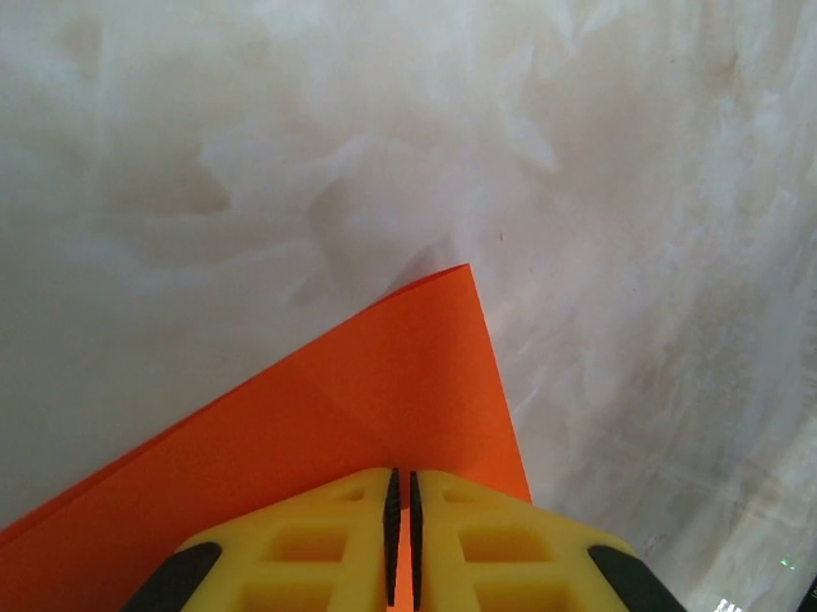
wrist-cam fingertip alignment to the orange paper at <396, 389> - left: 0.2 cm, then up: 2.0 cm
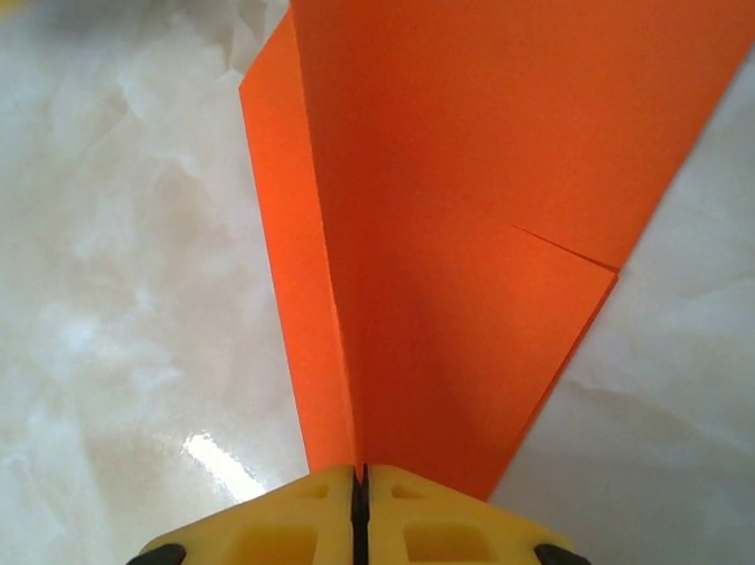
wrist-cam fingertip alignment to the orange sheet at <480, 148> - right: 2.4 cm, then up: 5.4 cm
